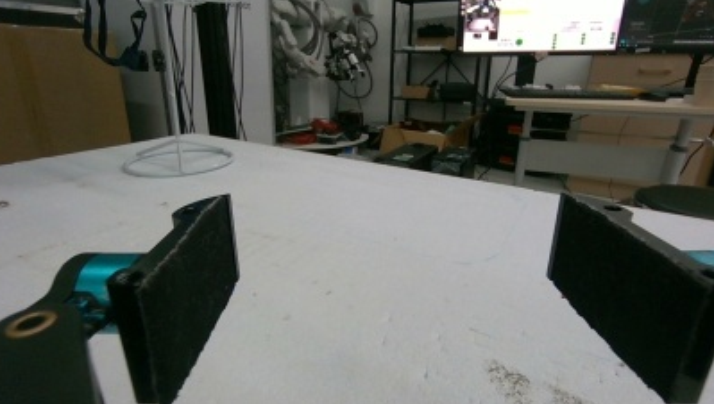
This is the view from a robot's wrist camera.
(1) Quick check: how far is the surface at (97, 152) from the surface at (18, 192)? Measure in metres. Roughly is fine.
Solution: My estimate is 0.18 m.
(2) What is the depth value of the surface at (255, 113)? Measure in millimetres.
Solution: Maybe 2507 mm.
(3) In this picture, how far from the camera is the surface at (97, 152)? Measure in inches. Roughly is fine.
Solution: About 22 in.
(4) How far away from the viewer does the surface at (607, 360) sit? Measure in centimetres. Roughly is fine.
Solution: Somewhere near 19 cm.
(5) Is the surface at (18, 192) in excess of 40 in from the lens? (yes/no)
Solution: no
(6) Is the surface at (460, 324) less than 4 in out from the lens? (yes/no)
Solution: no
